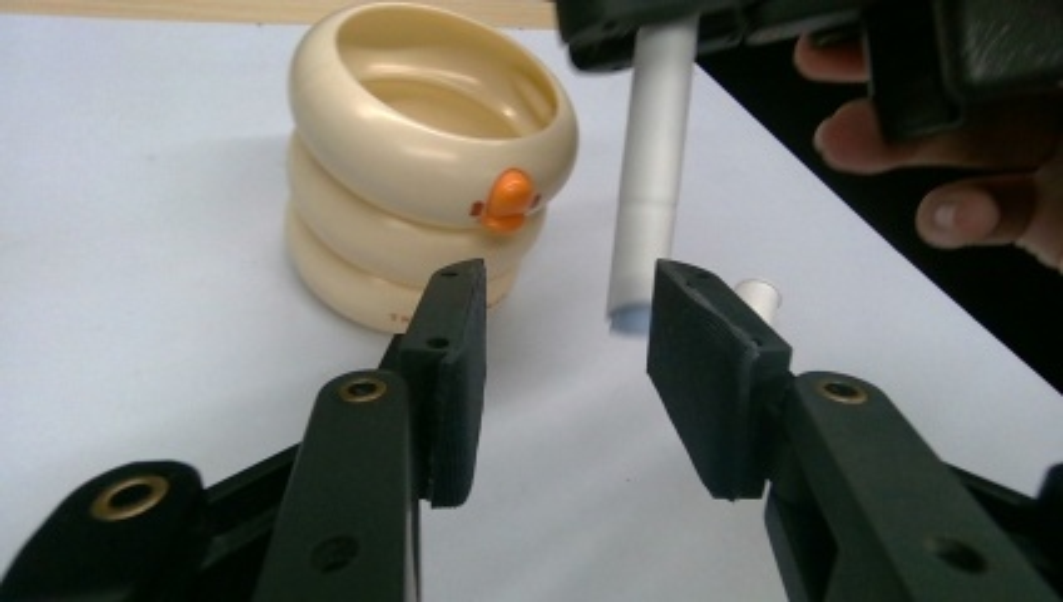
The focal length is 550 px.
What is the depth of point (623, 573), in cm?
20.2
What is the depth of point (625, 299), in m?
0.119
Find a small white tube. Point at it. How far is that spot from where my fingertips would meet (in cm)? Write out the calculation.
Where the fingertips would meet: at (580, 310), depth ≈ 11.2 cm
Small white tube: at (665, 43), depth ≈ 11.4 cm
Forward = object depth − fingertip depth = 11.4 − 11.2 = 0.2 cm
Right of the fingertips ≈ 1.8 cm
Down from the fingertips ≈ -5.6 cm
Total distance = √(forward² + right² + down²) = √(0.2² + 1.8² + (-5.6)²) = 5.9 cm
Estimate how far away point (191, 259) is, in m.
0.217
